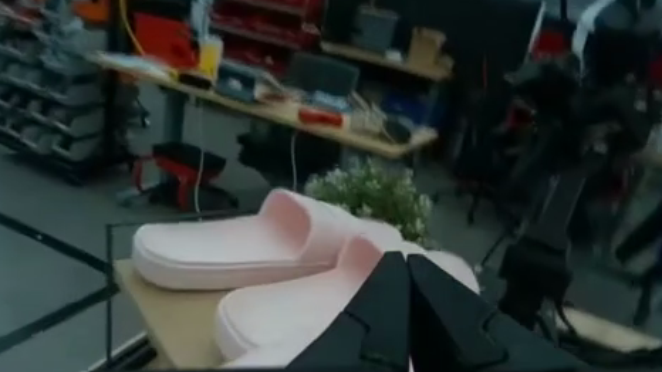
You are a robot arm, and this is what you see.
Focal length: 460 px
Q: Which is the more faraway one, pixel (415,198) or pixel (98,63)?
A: Pixel (98,63).
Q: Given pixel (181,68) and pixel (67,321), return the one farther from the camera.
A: Pixel (181,68).
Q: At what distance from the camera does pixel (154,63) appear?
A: About 8.2 ft.
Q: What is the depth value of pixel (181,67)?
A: About 8.2 ft.
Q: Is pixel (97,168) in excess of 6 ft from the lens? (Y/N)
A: Y.
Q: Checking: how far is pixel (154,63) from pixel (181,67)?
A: About 0.4 ft.
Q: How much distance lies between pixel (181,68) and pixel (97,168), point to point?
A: About 2.9 ft.
